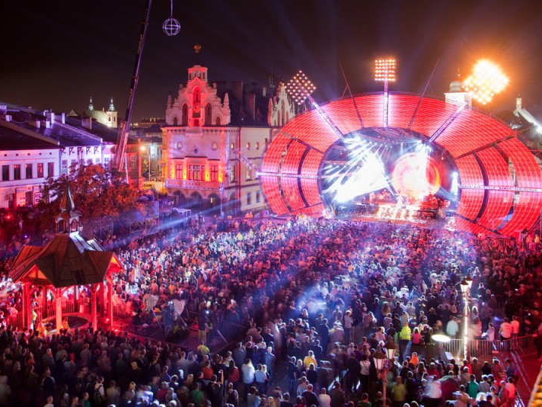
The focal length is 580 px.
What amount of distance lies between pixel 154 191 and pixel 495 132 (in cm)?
3177

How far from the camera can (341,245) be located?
26209 mm

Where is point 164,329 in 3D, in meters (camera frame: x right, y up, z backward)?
(-3.19, -3.78, -17.28)

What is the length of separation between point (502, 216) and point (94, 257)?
2280cm

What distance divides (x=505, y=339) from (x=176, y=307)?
9238 mm

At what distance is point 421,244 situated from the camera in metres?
25.9

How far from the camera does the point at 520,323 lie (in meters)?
16.0

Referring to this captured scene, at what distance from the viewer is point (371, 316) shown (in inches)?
606

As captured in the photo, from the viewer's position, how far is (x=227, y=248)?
25529 millimetres

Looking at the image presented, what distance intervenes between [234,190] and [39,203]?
2465 cm

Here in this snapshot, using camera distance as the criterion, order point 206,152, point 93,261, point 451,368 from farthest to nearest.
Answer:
1. point 206,152
2. point 93,261
3. point 451,368

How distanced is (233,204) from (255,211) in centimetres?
296

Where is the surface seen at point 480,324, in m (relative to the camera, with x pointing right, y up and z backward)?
(5.57, -3.21, -15.47)

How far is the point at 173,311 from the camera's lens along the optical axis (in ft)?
56.7

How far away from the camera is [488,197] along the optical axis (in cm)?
3228

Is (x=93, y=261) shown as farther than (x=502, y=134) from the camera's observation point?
No

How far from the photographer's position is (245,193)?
2284 inches

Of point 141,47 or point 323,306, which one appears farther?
point 141,47

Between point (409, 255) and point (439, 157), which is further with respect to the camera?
point (439, 157)

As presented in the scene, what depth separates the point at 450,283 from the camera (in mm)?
19168

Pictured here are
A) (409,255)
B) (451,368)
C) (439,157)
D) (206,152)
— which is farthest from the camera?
(206,152)

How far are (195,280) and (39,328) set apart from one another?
19.1 feet

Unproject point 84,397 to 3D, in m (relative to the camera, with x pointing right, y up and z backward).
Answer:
(-3.46, -3.60, -10.65)
